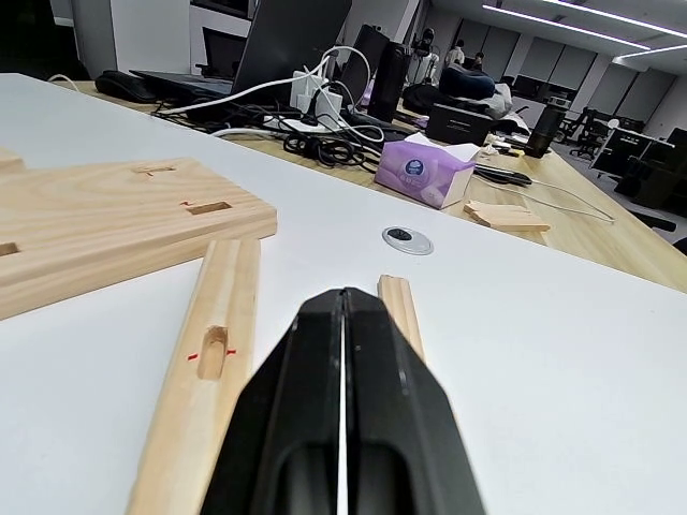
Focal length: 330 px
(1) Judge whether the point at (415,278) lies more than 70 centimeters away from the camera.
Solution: no
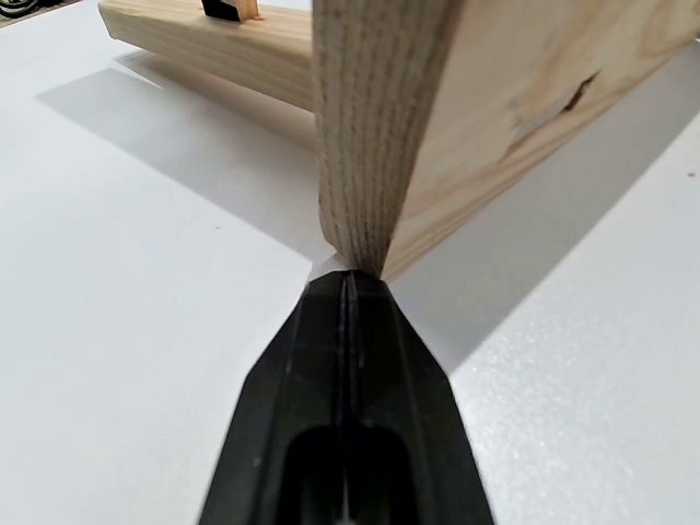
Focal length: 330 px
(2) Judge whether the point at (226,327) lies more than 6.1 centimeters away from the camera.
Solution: yes
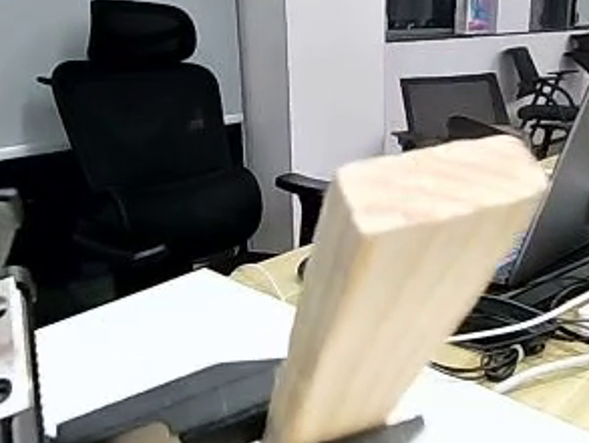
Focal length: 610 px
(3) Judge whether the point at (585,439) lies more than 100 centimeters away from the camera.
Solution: no
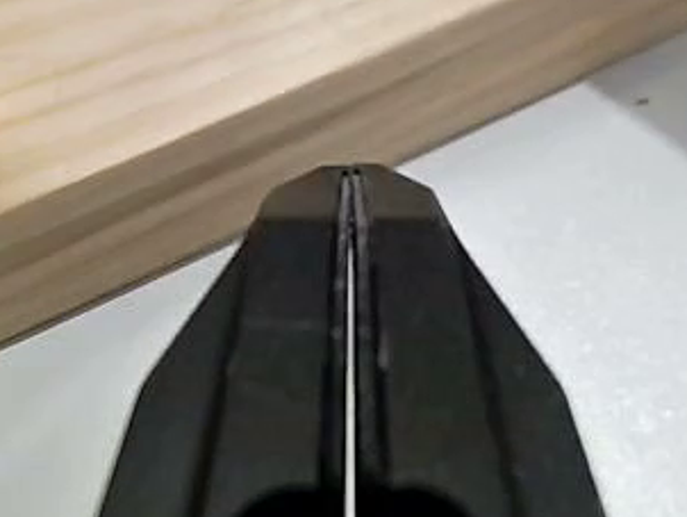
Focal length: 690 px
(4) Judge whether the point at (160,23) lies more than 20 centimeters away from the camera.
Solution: no
